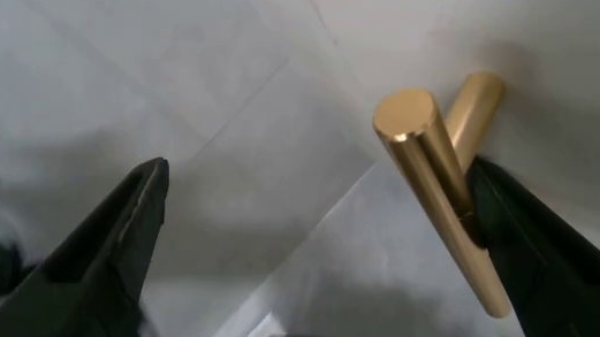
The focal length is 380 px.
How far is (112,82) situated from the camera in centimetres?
64.2

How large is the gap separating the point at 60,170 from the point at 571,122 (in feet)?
2.354

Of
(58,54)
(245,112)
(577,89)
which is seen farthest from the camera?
(245,112)

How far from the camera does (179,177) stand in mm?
778

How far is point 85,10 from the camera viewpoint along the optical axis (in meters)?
0.581

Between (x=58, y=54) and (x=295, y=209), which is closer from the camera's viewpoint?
(x=58, y=54)

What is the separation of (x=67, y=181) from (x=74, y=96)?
15.6 centimetres

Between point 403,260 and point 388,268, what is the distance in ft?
0.118

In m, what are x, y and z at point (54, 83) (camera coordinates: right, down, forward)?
(-0.391, -0.136, 0.594)

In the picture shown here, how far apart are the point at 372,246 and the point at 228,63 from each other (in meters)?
0.486

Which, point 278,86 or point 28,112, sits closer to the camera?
point 28,112

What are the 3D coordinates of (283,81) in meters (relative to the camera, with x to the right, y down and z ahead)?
(-0.033, -0.185, 0.808)

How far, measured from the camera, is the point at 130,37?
631 millimetres

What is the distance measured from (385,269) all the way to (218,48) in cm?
55.3

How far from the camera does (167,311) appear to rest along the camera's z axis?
0.914 meters

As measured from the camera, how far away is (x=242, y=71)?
76.2cm

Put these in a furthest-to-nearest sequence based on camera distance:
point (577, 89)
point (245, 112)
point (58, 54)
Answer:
point (245, 112)
point (58, 54)
point (577, 89)

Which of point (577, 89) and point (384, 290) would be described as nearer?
point (577, 89)

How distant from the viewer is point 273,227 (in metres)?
0.977

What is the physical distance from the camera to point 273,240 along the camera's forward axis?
3.277ft

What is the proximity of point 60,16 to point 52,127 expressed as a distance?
176 millimetres

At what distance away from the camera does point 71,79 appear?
606mm

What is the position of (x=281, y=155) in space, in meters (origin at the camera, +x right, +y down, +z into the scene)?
(-0.042, -0.030, 0.895)
